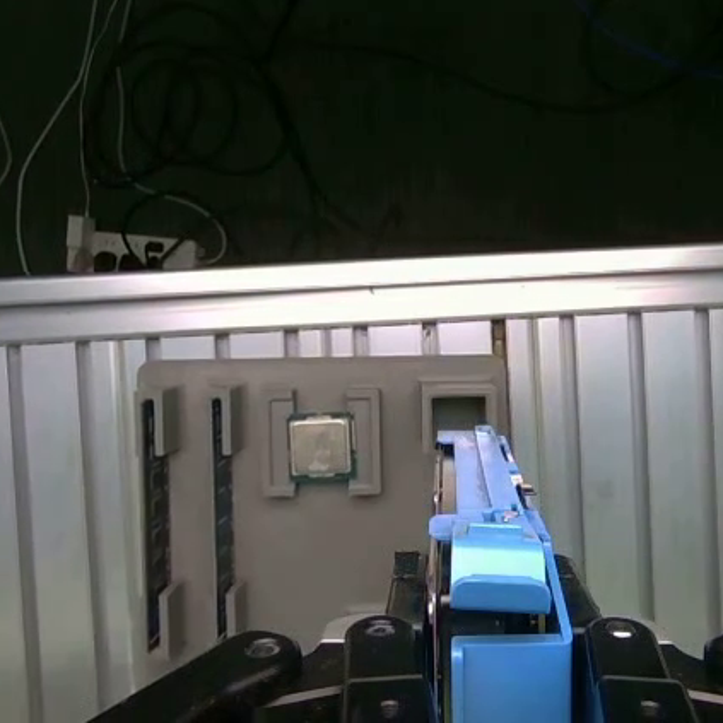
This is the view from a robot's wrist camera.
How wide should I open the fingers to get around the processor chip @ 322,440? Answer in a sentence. In reality, the processor chip @ 322,440 is 35 millimeters wide.
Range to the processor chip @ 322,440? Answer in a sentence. Seen from the camera, the processor chip @ 322,440 lies at a depth of 370 millimeters.
